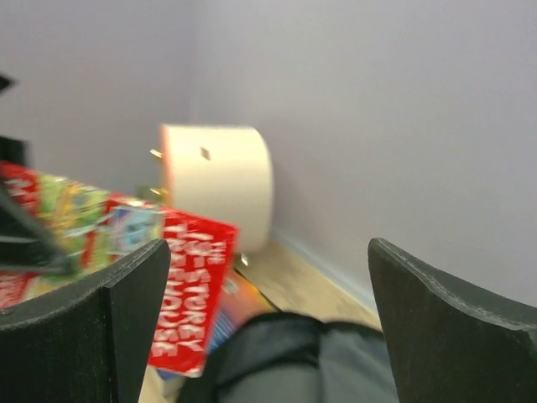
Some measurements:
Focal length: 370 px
**Question:** For the next grasp on the bag @ column 293, row 358, shift left or shift right?
A. left
B. right
**Answer:** B

**Question:** Along the tool's pointing axis, how far past the tip is the bag @ column 293, row 358?
A. 38 mm
B. 79 mm
**Answer:** B

